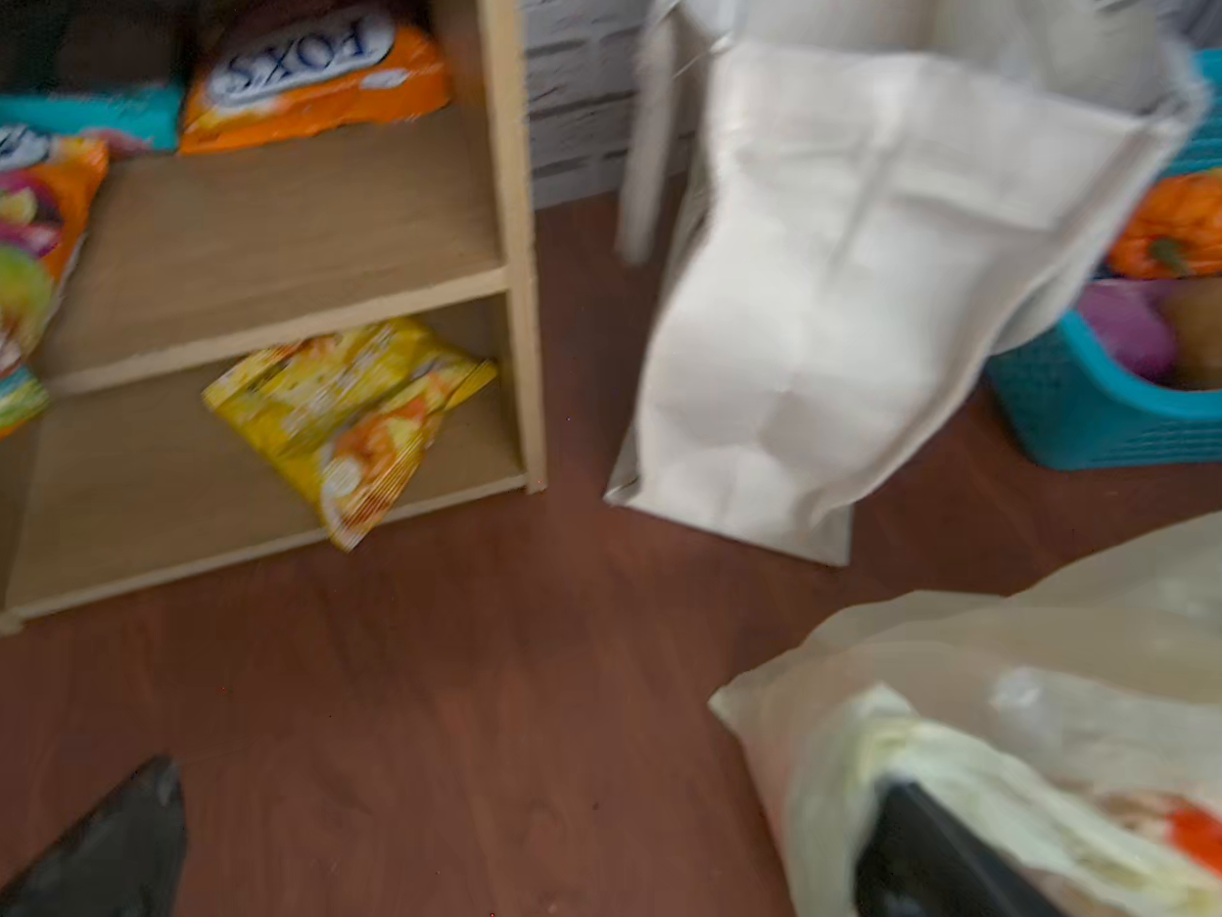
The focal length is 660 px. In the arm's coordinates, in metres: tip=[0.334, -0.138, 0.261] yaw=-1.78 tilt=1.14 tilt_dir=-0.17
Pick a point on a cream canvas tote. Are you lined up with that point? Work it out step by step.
Cream canvas tote: pixel (862, 220)
Spot straight below the gripper: (548, 911)
Gap right in the image ≈ 0.123 m
Gap up in the image ≈ 0.173 m
Image right, in the arm's axes = (cos(yaw), sin(yaw)) = (cos(-1.78), sin(-1.78)) = (-0.208, -0.978)
Image up, in the arm's axes = (-sin(yaw), cos(yaw)) = (0.978, -0.208)
Move = gap right · image right + gap up · image up = 0.123 · (-0.208, -0.978) + 0.173 · (0.978, -0.208) = (0.144, -0.156) m
Goal = tip + move = (0.334, -0.138) + (0.144, -0.156) = (0.478, -0.294) m
Distance to move = √(0.144² + (-0.156)²) = 0.212 m
Lined up (within 0.02 m)? 0.212 ≥ 0.02, so no
